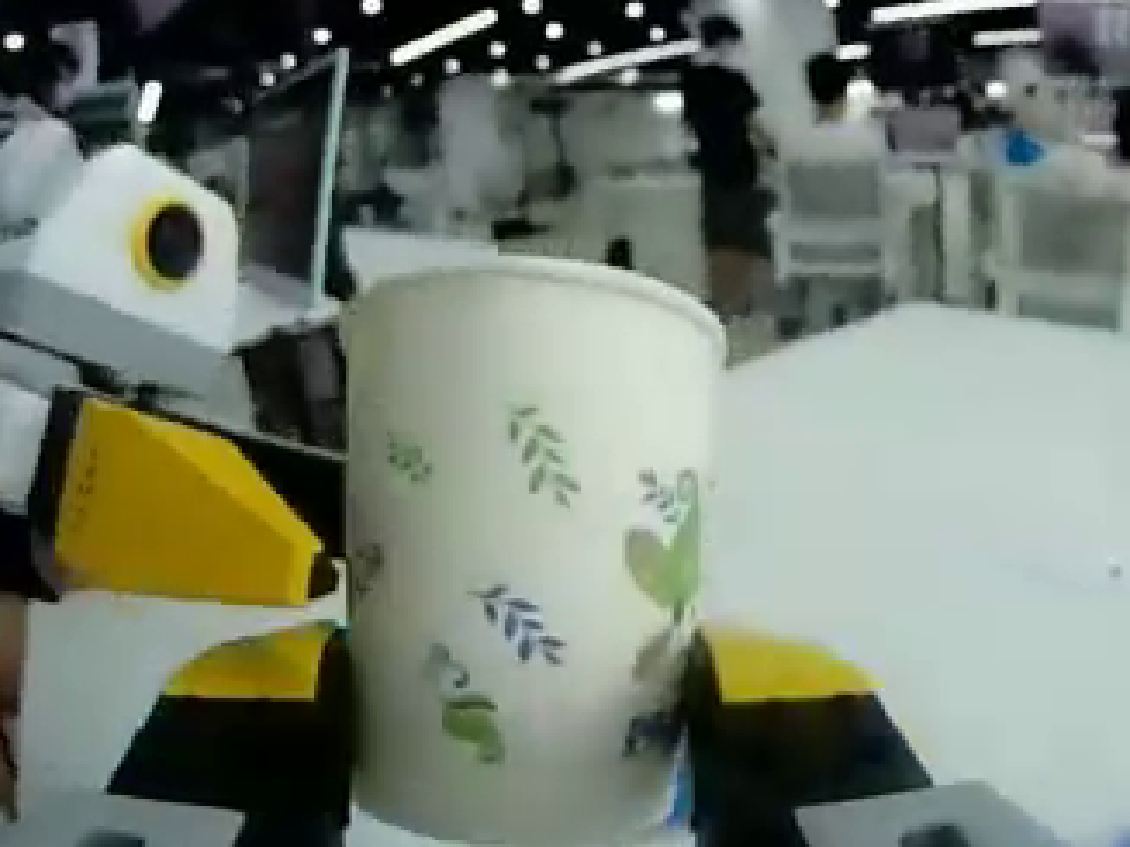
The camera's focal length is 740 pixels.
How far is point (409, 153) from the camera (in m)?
5.288
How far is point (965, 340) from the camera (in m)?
0.825
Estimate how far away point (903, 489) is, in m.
0.494
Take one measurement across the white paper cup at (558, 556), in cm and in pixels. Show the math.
Actual size ≈ 4.9 cm
Edges: (350, 556), (696, 556)
Apparent size = 696 − 350 = 346 px
